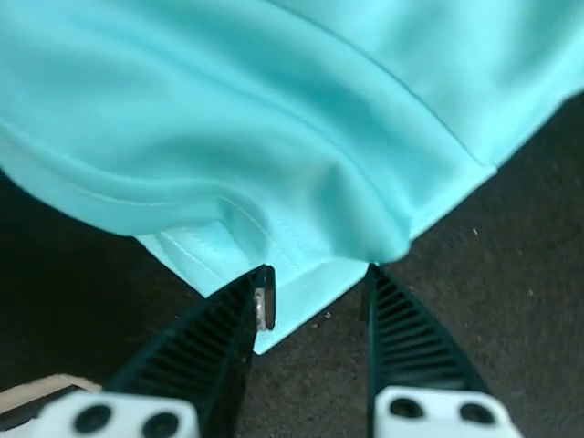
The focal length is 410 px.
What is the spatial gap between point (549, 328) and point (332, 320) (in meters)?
0.085

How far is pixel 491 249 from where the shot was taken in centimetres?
14.8

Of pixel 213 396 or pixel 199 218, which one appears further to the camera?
pixel 199 218

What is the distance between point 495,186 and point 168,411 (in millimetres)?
119

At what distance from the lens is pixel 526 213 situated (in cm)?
14.3

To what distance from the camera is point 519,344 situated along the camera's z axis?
164 mm

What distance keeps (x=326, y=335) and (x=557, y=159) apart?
10.1cm

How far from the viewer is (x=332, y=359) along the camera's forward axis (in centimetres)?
16.3

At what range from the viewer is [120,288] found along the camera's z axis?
14.9 cm

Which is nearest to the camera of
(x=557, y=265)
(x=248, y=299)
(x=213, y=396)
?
(x=213, y=396)

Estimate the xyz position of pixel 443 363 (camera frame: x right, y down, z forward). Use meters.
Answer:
(0.031, 0.031, 0.089)

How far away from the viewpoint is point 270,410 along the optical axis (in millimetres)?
171

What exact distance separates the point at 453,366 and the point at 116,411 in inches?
2.63

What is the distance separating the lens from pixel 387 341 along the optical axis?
0.312 feet

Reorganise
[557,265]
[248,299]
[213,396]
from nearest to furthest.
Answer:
1. [213,396]
2. [248,299]
3. [557,265]

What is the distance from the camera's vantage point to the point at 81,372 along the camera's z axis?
0.163 m

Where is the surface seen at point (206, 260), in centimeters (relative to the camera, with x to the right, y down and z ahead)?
(-3.2, 1.4, 14.4)

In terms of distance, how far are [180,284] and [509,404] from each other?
0.146m

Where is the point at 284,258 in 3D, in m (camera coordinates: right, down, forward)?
(-0.005, 0.014, 0.143)

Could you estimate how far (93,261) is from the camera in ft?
0.475

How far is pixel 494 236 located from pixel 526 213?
13mm

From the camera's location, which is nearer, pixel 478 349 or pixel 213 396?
pixel 213 396

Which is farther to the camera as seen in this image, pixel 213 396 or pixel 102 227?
pixel 102 227
